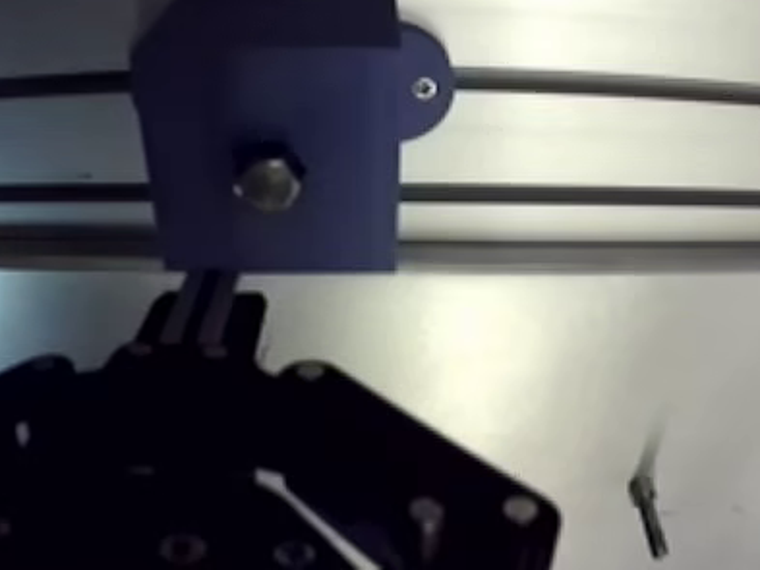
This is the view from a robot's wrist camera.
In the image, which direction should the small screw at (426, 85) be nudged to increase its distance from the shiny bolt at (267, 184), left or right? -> right
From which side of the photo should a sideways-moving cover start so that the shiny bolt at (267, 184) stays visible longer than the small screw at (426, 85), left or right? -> right
